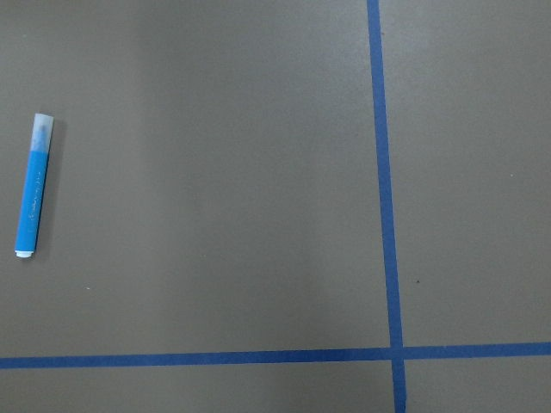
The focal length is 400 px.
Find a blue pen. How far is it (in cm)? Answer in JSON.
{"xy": [31, 202], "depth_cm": 36.4}
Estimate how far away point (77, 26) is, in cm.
38.5
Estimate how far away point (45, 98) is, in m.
0.383
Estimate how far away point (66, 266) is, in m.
0.366
